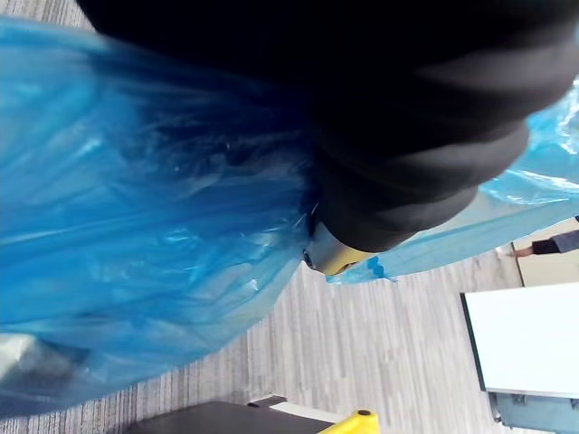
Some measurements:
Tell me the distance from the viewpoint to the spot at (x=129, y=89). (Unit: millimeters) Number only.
101
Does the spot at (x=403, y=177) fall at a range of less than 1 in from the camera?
no
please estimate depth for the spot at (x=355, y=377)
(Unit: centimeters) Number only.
111.5
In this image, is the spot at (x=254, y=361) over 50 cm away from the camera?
yes
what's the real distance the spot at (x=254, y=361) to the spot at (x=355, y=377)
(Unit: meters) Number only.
0.496
